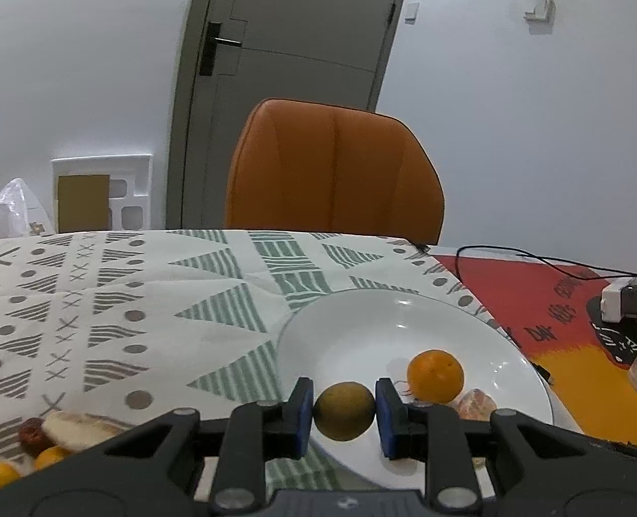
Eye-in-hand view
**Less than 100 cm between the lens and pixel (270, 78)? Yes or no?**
no

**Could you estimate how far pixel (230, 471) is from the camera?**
around 6.5 cm

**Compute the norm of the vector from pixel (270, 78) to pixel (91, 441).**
around 157.7 cm

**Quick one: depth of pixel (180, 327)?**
around 29.1 cm

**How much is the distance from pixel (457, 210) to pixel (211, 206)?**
around 105.1 cm

